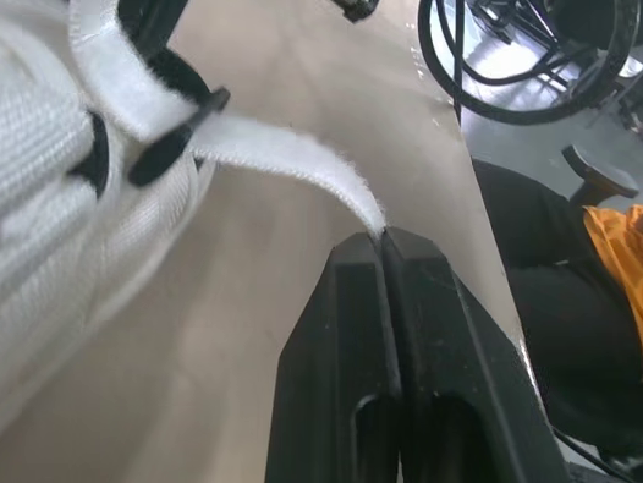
depth order pixel (570, 259) vs pixel (263, 305) - farther: pixel (570, 259)
d(pixel (427, 166), pixel (570, 259)): 83.1 centimeters
pixel (280, 62) camera depth: 26.1 centimeters
